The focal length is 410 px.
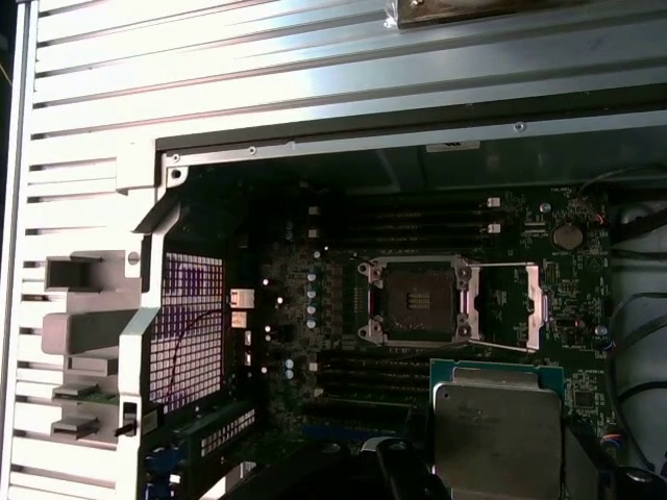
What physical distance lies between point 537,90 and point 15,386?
549 millimetres

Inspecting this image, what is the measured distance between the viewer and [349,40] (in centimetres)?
35.6

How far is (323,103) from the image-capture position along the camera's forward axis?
355mm

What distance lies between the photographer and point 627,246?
0.976 ft

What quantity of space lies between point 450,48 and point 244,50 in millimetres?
179

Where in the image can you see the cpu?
(499,431)

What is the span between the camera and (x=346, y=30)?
1.172 ft

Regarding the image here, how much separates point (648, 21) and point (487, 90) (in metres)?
0.13

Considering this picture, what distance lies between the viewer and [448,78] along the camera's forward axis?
346 mm

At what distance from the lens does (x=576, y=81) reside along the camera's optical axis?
32.9 centimetres

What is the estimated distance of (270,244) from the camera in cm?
33.3

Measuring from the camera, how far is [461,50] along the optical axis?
1.133ft

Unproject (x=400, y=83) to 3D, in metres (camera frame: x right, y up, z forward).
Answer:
(0.057, 0.146, 0.349)

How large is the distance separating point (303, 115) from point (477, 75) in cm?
15.0

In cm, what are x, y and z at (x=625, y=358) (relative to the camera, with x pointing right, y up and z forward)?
(20.8, -7.3, 29.1)
